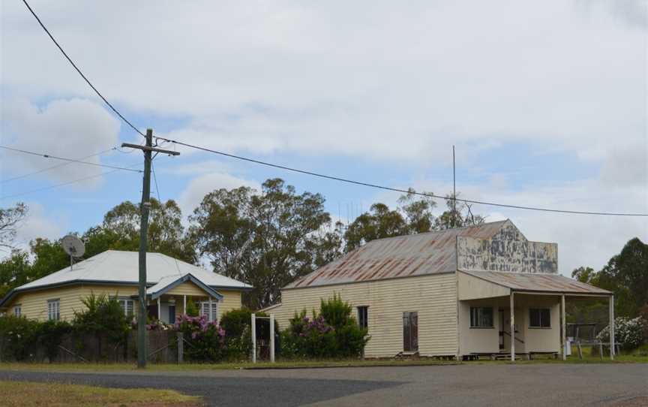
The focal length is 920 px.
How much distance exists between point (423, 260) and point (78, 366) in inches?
638

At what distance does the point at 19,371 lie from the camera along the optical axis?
82.9 feet

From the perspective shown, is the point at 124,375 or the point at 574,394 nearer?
the point at 574,394

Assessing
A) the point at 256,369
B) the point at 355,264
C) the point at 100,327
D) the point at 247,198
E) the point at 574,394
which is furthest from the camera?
the point at 247,198

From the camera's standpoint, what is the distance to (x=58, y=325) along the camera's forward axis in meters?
34.5

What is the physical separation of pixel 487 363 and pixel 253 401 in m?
17.8

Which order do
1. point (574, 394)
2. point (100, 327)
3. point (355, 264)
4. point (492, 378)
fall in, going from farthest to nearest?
1. point (355, 264)
2. point (100, 327)
3. point (492, 378)
4. point (574, 394)

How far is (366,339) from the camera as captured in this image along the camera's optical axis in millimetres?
36188

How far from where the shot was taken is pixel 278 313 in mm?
45750

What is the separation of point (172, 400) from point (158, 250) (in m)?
58.8

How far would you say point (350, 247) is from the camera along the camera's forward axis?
235 ft

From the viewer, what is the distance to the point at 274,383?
18.5 meters

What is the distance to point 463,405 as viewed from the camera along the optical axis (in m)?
14.2

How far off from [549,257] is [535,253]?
0.95 metres

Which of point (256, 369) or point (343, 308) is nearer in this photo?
point (256, 369)

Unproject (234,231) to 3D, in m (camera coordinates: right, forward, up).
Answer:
(-7.00, 71.69, -2.20)

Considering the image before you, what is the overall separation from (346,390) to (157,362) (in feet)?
57.5

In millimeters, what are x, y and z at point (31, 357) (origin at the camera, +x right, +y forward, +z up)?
(-11093, 34875, -5824)

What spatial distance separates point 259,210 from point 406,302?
34.6 metres

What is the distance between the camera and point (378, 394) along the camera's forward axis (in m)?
16.0

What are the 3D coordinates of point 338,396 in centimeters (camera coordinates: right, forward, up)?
(25, 1558, -328)

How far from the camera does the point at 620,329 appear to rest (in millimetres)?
44781

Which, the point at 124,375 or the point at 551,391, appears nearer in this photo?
the point at 551,391
